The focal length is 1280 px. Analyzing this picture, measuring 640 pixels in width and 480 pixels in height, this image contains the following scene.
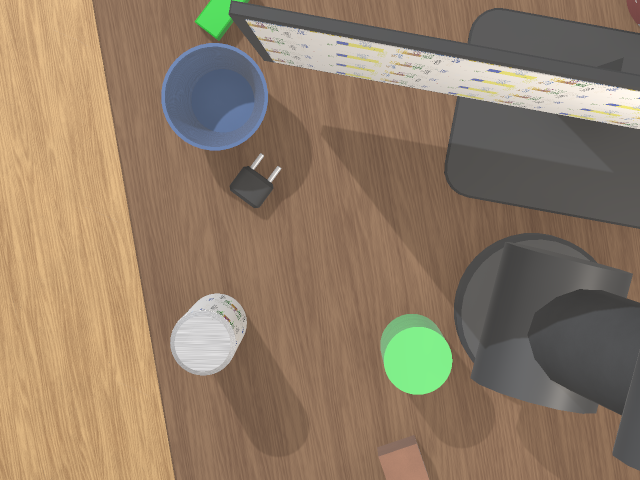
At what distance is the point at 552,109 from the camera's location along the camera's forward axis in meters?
0.99

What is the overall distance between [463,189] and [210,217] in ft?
0.75

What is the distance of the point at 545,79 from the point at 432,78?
0.537 ft

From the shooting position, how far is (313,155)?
1.15m

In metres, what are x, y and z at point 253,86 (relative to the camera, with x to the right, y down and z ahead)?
(-0.059, -0.135, 1.131)

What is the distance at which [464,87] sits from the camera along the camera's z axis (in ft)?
3.04

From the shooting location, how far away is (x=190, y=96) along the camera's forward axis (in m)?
1.14

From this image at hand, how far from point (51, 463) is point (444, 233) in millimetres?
1141

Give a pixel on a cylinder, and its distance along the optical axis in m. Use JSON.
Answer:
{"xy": [415, 354], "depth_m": 1.075}

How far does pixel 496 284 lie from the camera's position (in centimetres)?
104.3

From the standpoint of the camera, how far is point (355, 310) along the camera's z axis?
1.16m

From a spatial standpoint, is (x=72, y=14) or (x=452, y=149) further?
(x=72, y=14)

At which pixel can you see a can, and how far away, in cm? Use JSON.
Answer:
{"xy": [208, 334], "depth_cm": 103.0}

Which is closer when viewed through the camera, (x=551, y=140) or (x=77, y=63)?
(x=551, y=140)

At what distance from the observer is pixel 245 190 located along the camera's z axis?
3.719 feet

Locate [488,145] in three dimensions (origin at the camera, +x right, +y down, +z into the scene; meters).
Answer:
(0.150, -0.084, 1.141)

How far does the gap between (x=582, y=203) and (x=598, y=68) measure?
17.77 inches

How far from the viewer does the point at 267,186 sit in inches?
44.62

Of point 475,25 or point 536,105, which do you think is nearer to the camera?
point 536,105
